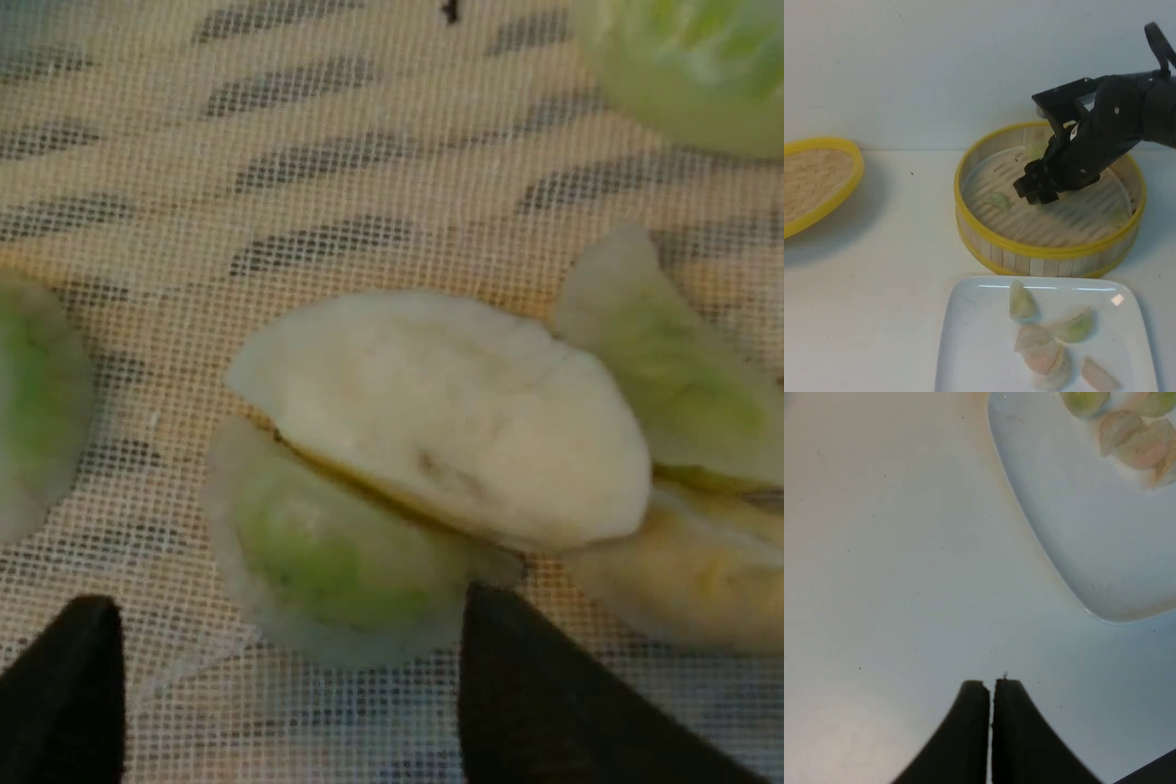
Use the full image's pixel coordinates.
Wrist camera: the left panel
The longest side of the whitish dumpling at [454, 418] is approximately 55 millimeters.
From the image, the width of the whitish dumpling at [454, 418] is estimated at 30 millimeters.
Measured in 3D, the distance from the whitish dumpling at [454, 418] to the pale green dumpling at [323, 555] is 25 millimeters.
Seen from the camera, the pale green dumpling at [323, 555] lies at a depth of 134 millimeters.
